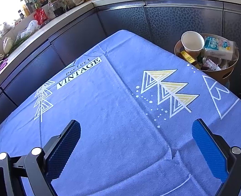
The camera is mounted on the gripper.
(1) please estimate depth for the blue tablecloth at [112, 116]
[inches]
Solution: 10.9
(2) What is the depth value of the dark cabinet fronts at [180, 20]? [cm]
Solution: 49.3
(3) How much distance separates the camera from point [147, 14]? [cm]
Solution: 58.0
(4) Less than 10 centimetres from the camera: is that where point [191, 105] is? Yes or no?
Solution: no
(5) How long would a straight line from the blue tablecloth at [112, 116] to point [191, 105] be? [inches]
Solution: 6.0
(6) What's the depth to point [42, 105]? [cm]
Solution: 38.8
